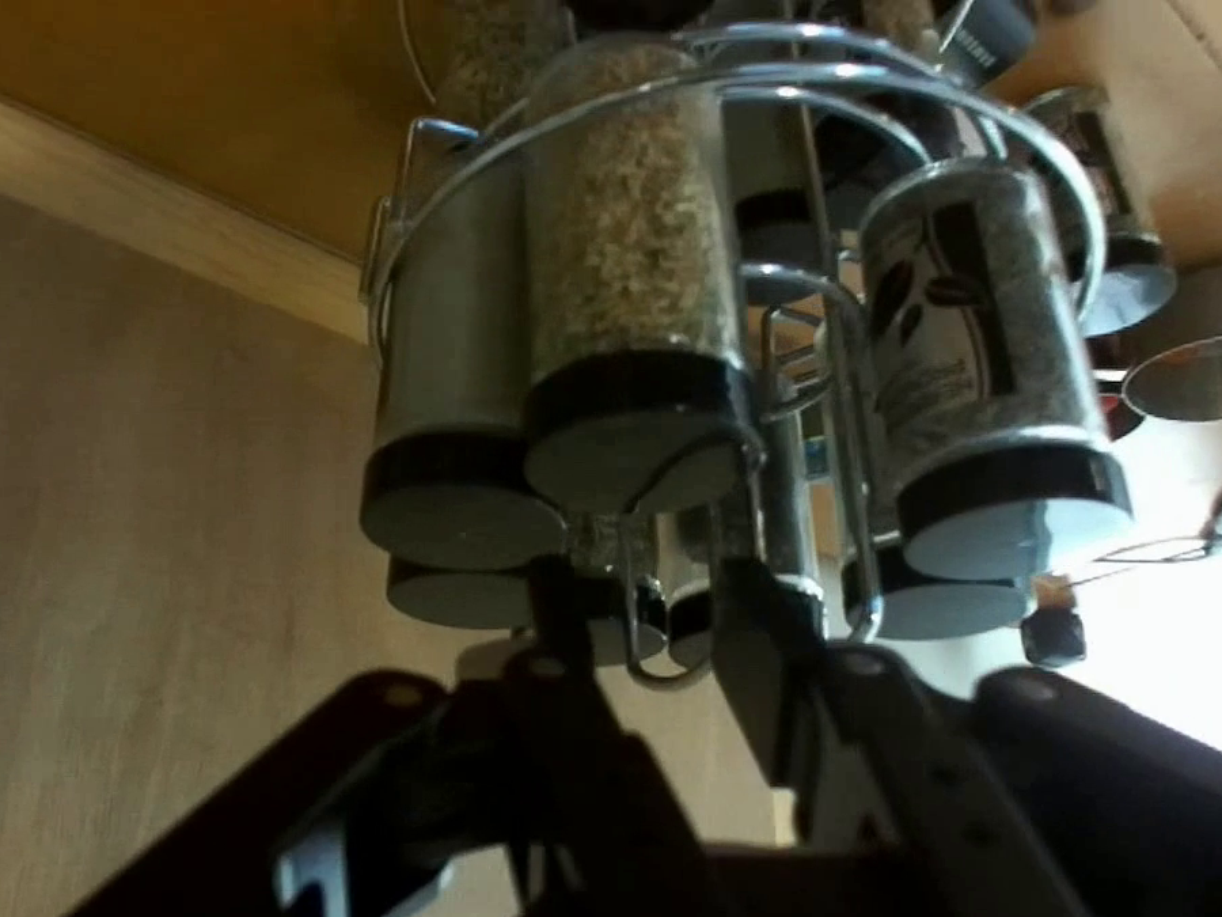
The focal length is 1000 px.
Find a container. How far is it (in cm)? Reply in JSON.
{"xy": [637, 416], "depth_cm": 16.4}
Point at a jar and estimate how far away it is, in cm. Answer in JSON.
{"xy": [456, 514], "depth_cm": 19.9}
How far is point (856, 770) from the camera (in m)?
0.109
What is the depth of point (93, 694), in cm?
36.4
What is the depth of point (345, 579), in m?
0.450
